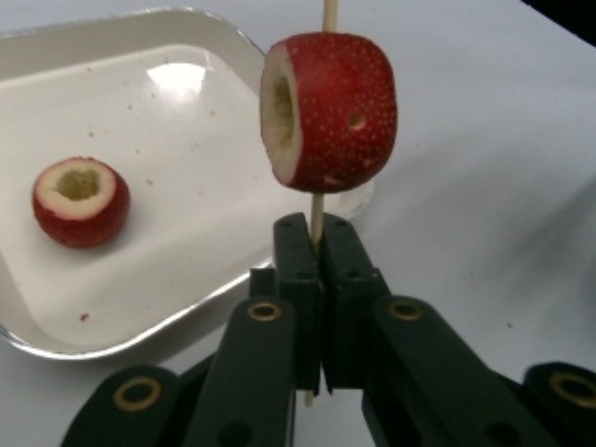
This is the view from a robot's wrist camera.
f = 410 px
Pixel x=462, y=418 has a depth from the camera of 1.9 in.
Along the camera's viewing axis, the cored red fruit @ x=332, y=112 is 2.6 in out.
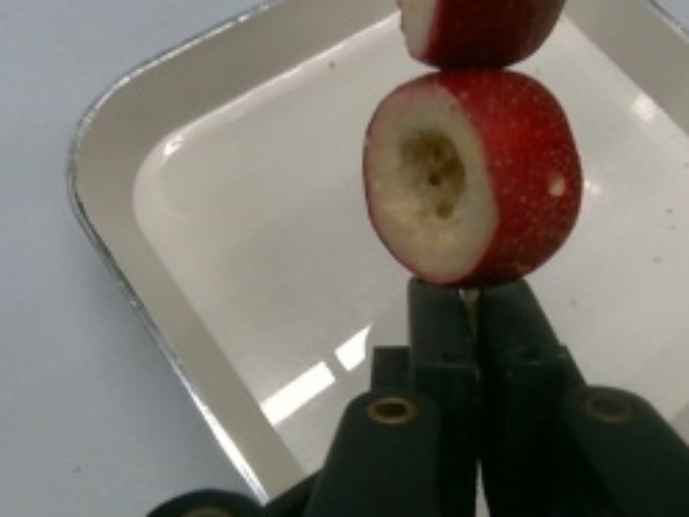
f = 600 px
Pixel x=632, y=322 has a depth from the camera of 5.5 in.
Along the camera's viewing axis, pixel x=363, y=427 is 2.7 in out.
